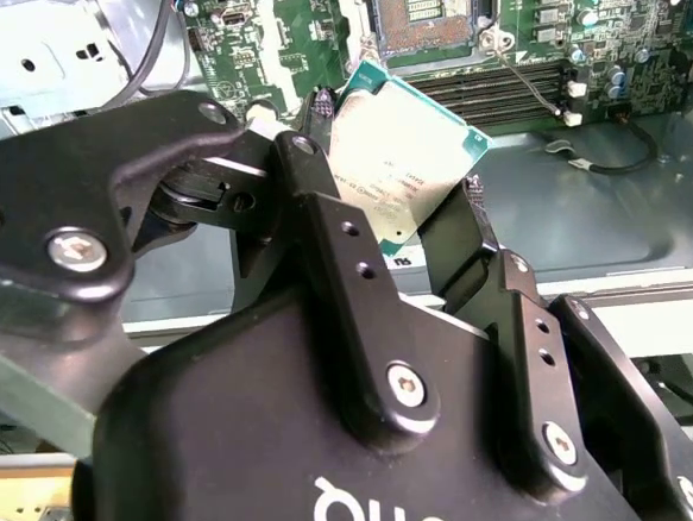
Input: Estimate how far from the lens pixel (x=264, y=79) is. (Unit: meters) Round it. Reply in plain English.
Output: In camera coordinates, pixel (x=264, y=79) has a depth of 0.30 meters.
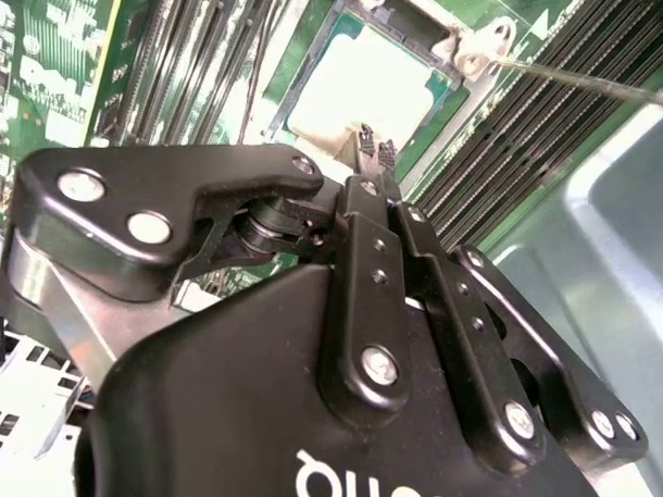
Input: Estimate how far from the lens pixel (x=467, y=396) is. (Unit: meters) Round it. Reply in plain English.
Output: In camera coordinates, pixel (x=467, y=396) has a depth of 0.08 meters.
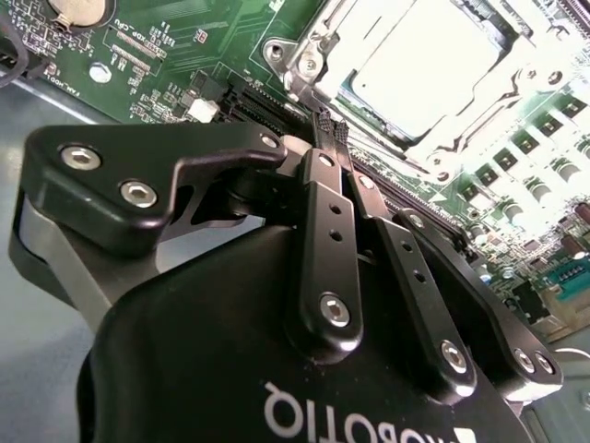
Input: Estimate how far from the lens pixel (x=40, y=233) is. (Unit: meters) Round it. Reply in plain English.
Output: In camera coordinates, pixel (x=40, y=233) has a depth of 0.08 meters.
